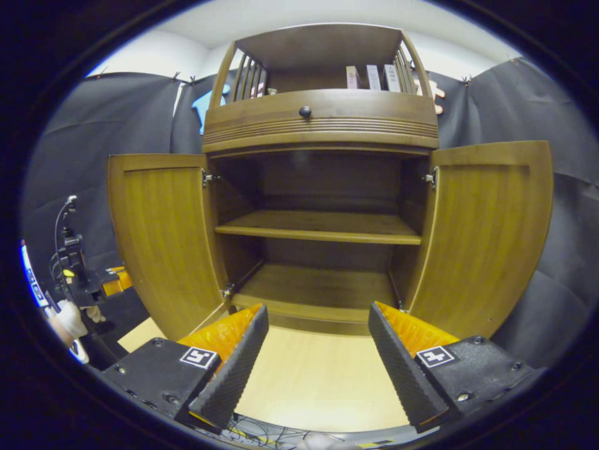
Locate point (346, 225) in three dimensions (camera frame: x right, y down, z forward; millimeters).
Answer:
(127, 3, 526)

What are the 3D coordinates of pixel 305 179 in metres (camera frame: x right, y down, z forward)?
(0.022, -0.206, 0.778)

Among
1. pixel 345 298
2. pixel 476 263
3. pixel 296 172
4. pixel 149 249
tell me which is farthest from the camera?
pixel 296 172

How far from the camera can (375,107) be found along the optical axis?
13.12 inches

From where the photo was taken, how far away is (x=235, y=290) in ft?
2.104

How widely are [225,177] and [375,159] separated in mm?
544

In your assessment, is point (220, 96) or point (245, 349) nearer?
point (245, 349)

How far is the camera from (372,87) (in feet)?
1.600

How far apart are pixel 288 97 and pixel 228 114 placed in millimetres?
164

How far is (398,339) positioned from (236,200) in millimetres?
653

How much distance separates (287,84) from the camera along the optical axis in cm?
69.7

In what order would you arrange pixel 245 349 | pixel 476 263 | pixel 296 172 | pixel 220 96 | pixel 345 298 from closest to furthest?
pixel 245 349
pixel 476 263
pixel 220 96
pixel 345 298
pixel 296 172

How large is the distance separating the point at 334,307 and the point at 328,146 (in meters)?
0.519

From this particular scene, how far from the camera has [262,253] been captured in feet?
2.939

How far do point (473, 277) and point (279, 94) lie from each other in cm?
57.0

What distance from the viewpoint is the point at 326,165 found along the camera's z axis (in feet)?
2.441

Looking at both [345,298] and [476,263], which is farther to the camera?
[345,298]

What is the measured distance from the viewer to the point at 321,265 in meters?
0.859

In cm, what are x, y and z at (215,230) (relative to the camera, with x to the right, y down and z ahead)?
(-24.1, 1.6, 53.4)

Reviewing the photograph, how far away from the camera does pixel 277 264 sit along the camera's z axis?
90.5 cm

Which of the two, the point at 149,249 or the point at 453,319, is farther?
the point at 149,249

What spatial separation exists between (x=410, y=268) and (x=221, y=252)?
553mm

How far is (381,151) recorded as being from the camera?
0.378 metres
